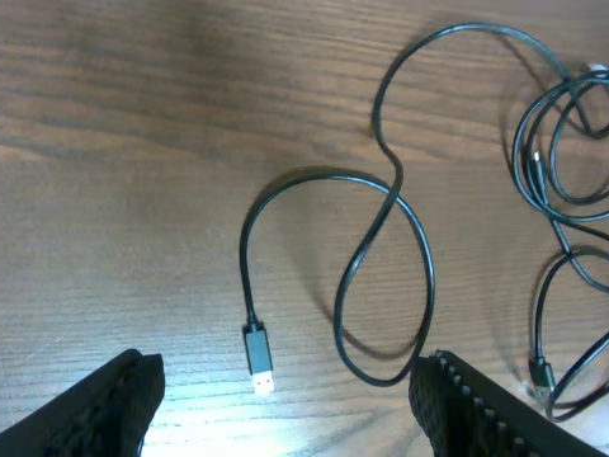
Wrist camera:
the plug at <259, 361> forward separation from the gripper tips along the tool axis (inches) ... 5
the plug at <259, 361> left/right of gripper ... left
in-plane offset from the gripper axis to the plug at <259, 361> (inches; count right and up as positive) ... -1, -5
